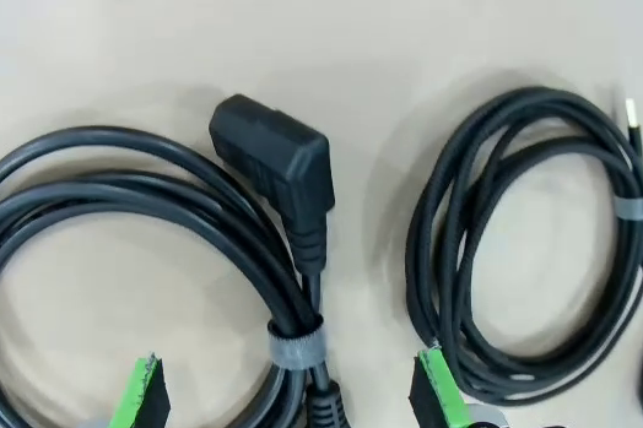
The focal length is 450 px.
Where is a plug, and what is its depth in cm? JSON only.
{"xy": [276, 152], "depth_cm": 11.6}
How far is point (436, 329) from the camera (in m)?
0.159
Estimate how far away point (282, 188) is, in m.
0.118
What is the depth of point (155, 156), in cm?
13.5
